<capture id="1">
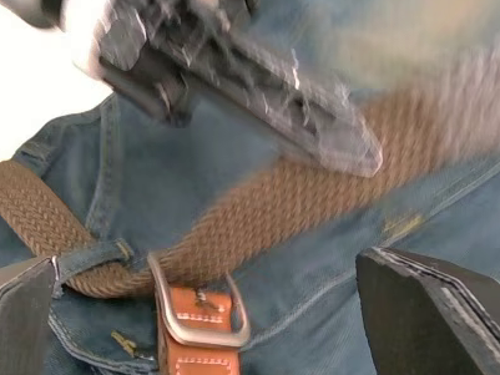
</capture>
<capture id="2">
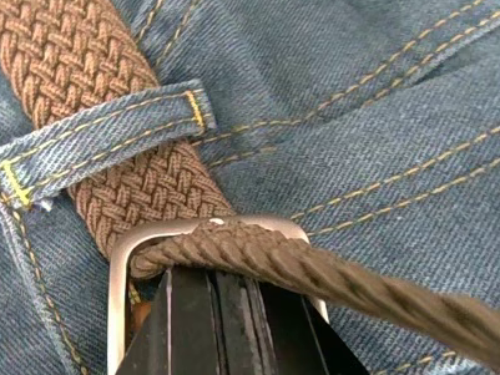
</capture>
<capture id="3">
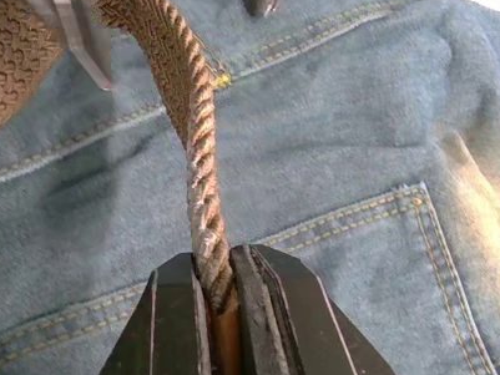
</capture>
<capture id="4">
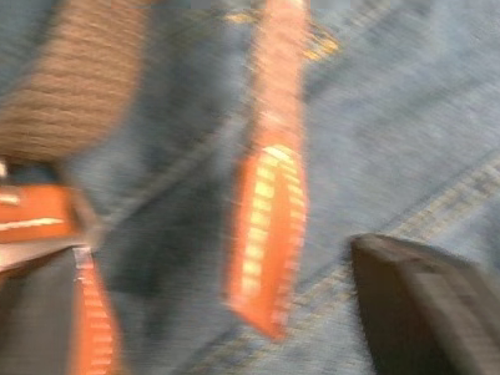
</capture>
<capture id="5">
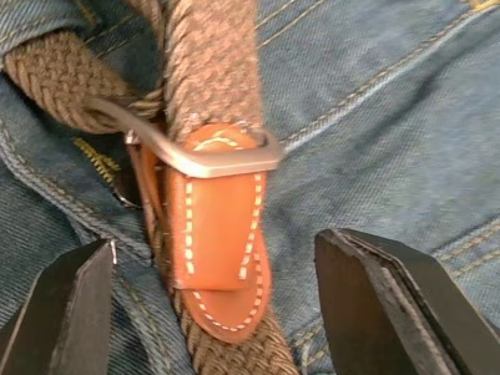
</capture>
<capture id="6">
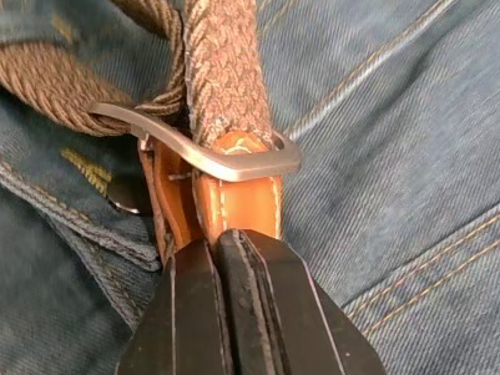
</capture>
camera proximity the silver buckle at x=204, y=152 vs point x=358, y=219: silver buckle at x=204, y=152
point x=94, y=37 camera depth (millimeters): 161
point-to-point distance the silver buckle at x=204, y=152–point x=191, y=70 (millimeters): 20
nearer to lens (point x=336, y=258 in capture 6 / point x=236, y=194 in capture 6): point x=236, y=194 in capture 6
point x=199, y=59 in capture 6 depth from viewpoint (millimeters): 100
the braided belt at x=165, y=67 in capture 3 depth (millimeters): 135
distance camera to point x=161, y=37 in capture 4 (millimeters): 174
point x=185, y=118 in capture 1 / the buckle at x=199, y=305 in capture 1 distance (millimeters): 80
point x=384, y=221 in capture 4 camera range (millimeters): 183
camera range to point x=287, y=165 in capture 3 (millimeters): 219
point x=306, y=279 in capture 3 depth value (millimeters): 77
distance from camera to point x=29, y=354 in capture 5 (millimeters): 61
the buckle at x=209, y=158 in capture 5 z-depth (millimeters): 102
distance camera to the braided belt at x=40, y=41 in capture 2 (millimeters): 107
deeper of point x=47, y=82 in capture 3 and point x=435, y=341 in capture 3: point x=435, y=341 in capture 3
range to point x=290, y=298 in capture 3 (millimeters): 71
